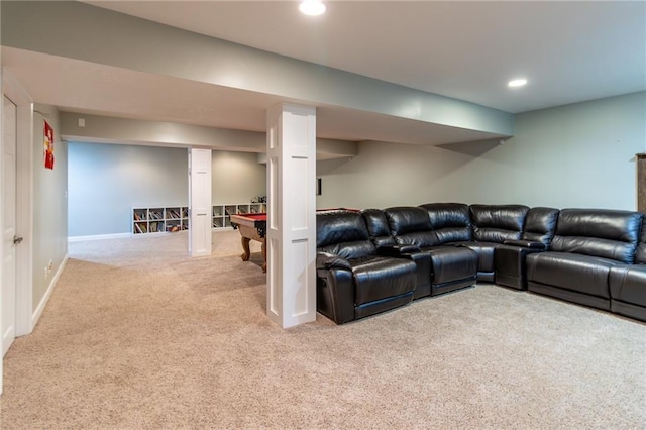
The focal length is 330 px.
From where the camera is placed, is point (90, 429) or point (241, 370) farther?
point (241, 370)

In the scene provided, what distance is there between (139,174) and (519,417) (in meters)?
9.35

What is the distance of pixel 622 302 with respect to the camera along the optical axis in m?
3.33

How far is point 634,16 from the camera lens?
227 cm

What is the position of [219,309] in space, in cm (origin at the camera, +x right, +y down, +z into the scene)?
(-113, 103, 360)

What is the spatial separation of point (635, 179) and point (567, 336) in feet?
8.62

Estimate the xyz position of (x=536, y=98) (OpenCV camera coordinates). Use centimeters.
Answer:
(281, -153, 435)

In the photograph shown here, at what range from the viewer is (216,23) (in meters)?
2.30

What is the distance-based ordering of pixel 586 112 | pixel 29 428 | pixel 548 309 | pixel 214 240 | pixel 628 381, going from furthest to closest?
pixel 214 240 → pixel 586 112 → pixel 548 309 → pixel 628 381 → pixel 29 428

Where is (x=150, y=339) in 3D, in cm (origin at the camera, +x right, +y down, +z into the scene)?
(-149, 108, 287)

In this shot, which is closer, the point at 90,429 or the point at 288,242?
the point at 90,429

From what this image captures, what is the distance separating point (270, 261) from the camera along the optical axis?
10.9 ft

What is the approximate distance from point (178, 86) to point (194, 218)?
4.28 m

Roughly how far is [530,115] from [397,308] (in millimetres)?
3802

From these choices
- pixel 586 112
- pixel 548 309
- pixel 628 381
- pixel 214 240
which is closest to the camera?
pixel 628 381

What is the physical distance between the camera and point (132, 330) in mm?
3049

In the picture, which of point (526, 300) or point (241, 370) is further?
point (526, 300)

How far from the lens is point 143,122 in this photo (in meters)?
5.39

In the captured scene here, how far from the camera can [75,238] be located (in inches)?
310

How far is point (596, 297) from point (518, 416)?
96.0 inches

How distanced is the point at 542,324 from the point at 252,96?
3.44 meters

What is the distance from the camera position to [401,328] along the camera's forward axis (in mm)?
3109

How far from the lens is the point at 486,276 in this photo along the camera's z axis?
451cm
